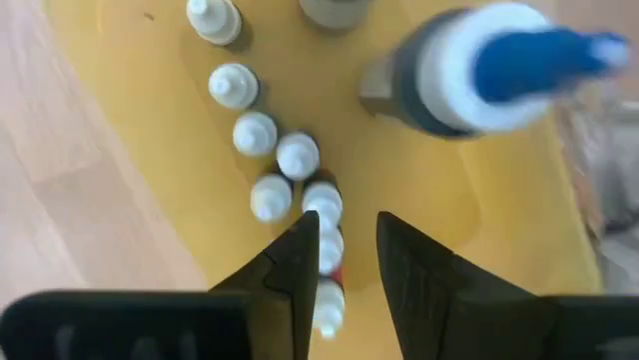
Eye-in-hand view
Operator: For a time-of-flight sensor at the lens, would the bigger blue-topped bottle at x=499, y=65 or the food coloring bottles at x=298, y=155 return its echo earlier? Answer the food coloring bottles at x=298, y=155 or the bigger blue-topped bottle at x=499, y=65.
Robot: the bigger blue-topped bottle
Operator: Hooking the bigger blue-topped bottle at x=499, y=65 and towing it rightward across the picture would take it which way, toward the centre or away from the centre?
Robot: away from the centre
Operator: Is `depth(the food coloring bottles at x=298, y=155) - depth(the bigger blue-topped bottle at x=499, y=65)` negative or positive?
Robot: positive
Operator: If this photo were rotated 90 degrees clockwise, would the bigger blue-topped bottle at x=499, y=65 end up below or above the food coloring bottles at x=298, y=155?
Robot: below
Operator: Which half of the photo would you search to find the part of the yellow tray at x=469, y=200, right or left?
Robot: right
